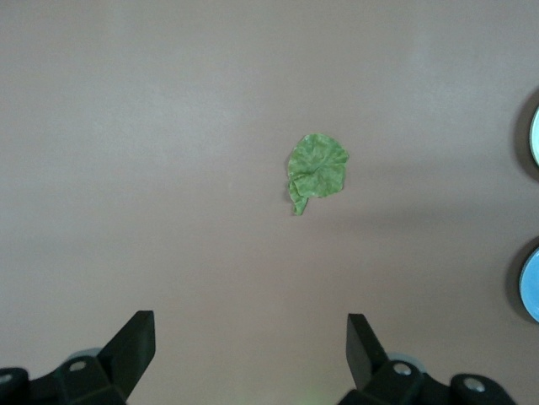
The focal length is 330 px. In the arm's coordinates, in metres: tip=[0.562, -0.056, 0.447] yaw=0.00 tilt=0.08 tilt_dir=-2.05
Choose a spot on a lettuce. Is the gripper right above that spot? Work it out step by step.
Lettuce: at (315, 171)
Spot straight below the gripper: (275, 201)
Gap right in the picture ≈ 0.072 m
Gap up in the picture ≈ 0.054 m
Picture right, in the arm's axes = (cos(yaw), sin(yaw)) = (cos(0.00), sin(0.00)) = (1.000, 0.000)
Picture up, in the arm's axes = (-sin(yaw), cos(yaw)) = (0.000, 1.000)
Move = gap right × picture right + gap up × picture up = 0.072 × (1.000, 0.000) + 0.054 × (0.000, 1.000) = (0.072, 0.054) m
Target = tip + move = (0.562, -0.056) + (0.072, 0.054) = (0.634, -0.002) m
Length of the move = √(0.072² + 0.054²) = 0.090 m
Lined up (within 0.02 m)? 0.090 ≥ 0.02, so no
